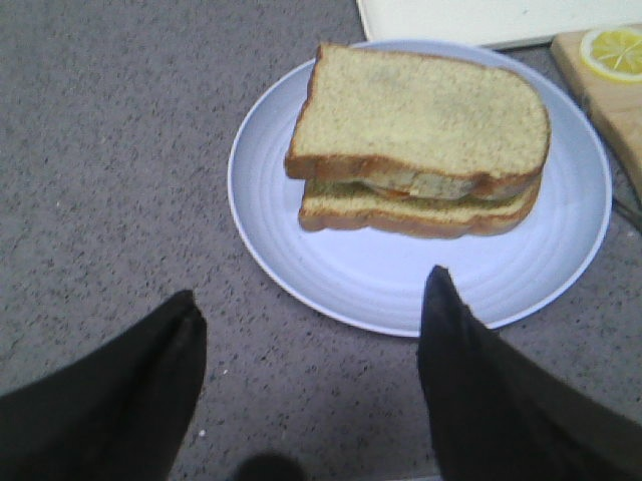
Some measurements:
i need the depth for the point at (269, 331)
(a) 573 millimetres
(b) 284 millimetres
(b) 284 millimetres
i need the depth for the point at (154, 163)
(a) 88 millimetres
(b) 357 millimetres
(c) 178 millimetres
(b) 357 millimetres
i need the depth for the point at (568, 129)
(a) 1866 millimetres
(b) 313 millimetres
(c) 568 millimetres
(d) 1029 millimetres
(b) 313 millimetres
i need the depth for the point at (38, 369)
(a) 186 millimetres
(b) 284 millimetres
(b) 284 millimetres
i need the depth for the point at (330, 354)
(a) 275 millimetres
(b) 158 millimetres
(a) 275 millimetres
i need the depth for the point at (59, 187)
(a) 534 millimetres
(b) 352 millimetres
(b) 352 millimetres
